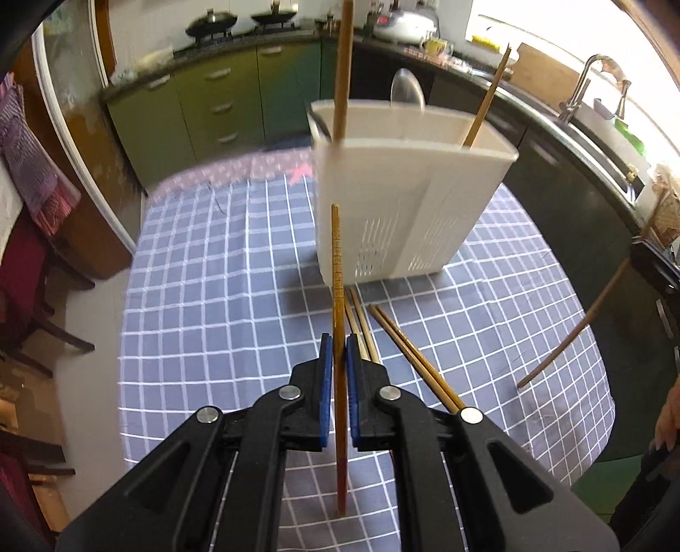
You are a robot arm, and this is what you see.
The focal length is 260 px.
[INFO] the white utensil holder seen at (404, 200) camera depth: 6.4 in
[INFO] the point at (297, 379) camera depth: 3.5 in
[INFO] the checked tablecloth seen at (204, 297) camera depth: 9.5 in
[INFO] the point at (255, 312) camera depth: 9.4 in
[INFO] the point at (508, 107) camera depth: 20.8 in
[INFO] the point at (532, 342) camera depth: 9.1 in
